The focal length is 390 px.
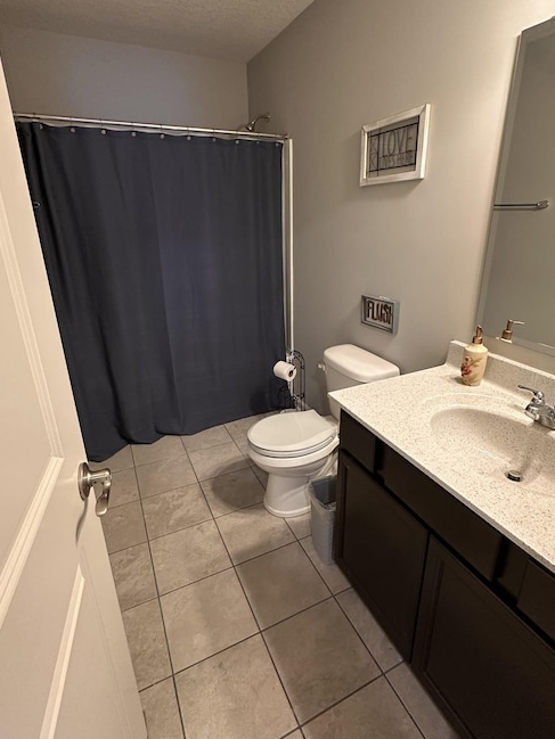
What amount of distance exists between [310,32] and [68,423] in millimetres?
2122

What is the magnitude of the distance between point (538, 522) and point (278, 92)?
8.03 ft

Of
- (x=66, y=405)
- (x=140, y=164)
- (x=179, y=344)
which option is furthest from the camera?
(x=179, y=344)

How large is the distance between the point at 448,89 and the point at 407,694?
1.97 meters

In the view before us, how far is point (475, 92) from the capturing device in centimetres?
118

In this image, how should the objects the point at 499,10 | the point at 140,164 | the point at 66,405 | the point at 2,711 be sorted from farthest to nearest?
the point at 140,164 > the point at 499,10 > the point at 66,405 > the point at 2,711

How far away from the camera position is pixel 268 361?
271 centimetres

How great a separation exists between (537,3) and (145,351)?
2.23 m

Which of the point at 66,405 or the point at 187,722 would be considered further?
the point at 187,722

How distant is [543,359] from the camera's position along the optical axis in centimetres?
118

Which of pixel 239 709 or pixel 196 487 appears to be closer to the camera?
pixel 239 709

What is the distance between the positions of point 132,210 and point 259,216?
73 cm

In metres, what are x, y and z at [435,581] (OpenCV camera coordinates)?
(0.42, 0.56, 1.04)

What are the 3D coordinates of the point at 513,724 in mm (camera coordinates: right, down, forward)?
(530, 792, 887)

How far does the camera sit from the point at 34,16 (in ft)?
6.10

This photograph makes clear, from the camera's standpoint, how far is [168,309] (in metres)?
2.35

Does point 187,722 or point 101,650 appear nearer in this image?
point 101,650

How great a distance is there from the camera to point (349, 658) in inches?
52.4

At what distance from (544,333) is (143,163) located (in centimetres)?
205

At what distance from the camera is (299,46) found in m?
1.91

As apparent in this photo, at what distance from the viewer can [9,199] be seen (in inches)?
21.4

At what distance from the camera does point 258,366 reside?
2693 millimetres

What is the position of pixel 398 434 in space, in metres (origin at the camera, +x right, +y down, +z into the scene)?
(0.34, 0.18, 1.08)
